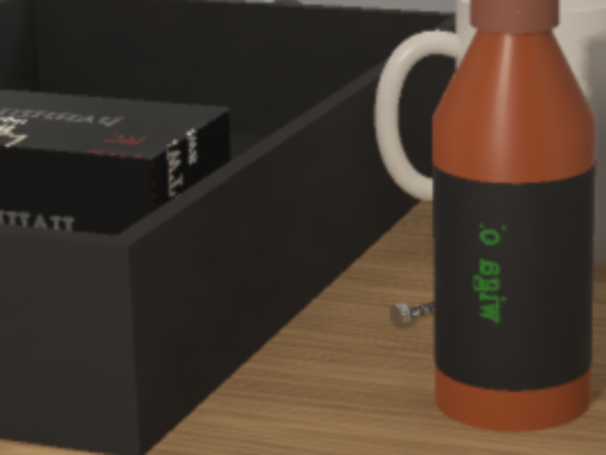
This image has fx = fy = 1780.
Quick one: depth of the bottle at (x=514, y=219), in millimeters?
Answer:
The bottle at (x=514, y=219) sits about 583 mm away.
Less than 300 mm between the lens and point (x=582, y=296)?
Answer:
No.
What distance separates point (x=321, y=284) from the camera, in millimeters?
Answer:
Its depth is about 740 mm.
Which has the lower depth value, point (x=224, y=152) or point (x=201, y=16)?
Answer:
It looks like point (x=224, y=152) is nearer.
